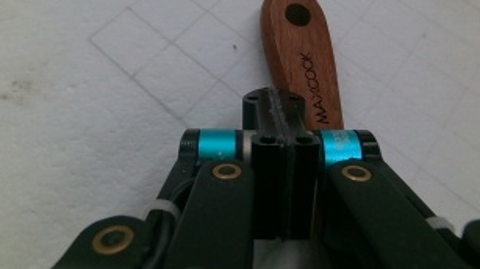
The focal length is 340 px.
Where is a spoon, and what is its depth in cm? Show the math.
Position in the image: (297, 55)
Endpoints: (269, 66), (331, 51)
Size in the image = √((331 − 269)² + (66 − 51)²) = 64 px
Physical size ≈ 1.9 cm
Distance = focal length × physical size / size in the image = 340 × 1.9 / 64 = 10.1 cm
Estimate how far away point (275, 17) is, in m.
0.10
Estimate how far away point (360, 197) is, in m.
0.06
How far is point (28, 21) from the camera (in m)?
0.13
